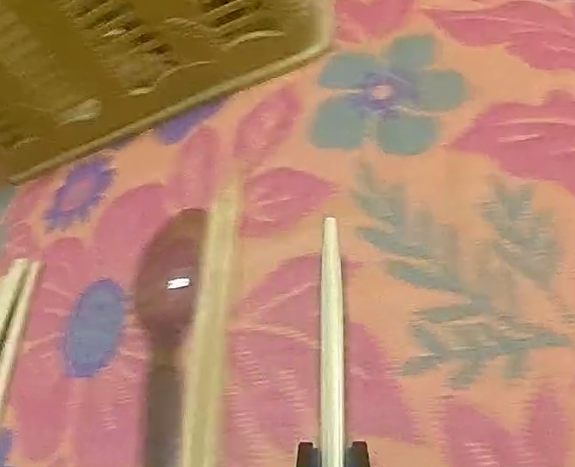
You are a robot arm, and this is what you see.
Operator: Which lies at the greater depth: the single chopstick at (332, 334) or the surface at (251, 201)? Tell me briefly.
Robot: Farther: the surface at (251, 201)
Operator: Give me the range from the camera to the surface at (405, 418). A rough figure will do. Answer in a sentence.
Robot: Its depth is about 0.12 m.
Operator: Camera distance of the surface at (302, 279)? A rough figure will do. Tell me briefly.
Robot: Estimated at 0.16 m.
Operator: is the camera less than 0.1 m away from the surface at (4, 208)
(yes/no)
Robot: No
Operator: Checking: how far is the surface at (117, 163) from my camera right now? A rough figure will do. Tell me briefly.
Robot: Close to 0.24 m.
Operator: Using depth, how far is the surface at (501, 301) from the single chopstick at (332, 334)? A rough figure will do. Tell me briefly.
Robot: roughly 0.05 m
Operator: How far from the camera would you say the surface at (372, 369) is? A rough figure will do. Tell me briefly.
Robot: 0.13 m, roughly.
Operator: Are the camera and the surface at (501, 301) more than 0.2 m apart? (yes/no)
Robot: No
